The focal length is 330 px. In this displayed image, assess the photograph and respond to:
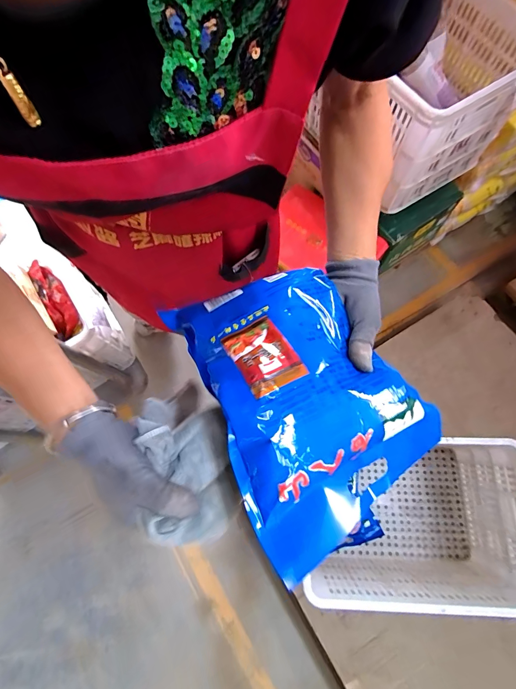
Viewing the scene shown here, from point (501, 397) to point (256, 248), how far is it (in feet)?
3.575

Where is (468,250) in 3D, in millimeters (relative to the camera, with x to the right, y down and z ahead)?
(887, -394, 1388)

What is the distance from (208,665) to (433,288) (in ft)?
5.262

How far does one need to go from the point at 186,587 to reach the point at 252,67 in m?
1.363

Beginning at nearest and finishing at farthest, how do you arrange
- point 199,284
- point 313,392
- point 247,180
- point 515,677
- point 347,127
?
point 247,180 → point 313,392 → point 347,127 → point 199,284 → point 515,677

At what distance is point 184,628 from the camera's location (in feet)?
3.518

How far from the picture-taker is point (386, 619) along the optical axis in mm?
982

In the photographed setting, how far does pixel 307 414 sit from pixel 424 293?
4.546ft

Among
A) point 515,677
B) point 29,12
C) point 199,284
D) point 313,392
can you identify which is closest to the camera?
point 29,12

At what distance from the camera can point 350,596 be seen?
74.2cm

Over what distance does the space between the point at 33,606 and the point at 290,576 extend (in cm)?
138.6

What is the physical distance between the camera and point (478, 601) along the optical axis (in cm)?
70.5

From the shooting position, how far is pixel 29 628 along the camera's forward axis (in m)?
1.104

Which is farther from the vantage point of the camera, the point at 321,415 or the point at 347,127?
the point at 347,127

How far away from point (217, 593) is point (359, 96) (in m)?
1.358

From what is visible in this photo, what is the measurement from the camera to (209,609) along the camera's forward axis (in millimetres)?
1100

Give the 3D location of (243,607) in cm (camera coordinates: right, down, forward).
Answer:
(-4.9, 87.3, 109.8)

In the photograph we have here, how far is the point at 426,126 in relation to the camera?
66.4 cm

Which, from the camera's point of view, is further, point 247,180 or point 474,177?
point 474,177

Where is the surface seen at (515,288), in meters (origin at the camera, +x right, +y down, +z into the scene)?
(0.961, -0.210, 1.229)

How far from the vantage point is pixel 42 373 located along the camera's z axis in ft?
0.970

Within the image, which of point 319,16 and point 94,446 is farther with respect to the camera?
point 94,446

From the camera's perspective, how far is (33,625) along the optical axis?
110.9cm
